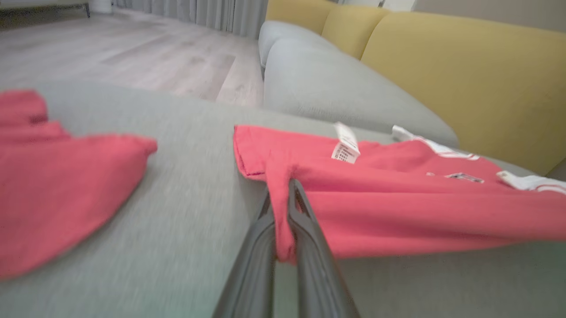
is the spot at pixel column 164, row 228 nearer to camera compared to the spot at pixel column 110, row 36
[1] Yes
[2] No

[1] Yes

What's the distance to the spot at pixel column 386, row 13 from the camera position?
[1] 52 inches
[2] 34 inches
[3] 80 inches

[1] 52 inches

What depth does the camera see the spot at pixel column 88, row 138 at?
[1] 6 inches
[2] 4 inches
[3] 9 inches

[1] 6 inches

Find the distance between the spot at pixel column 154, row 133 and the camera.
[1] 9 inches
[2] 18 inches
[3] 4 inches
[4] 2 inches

[1] 9 inches

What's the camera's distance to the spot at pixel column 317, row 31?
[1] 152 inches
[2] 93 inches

[2] 93 inches

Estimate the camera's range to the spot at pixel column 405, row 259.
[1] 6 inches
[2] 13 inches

[1] 6 inches

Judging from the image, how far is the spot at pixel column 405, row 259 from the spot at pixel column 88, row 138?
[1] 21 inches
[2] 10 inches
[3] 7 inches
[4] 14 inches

[2] 10 inches

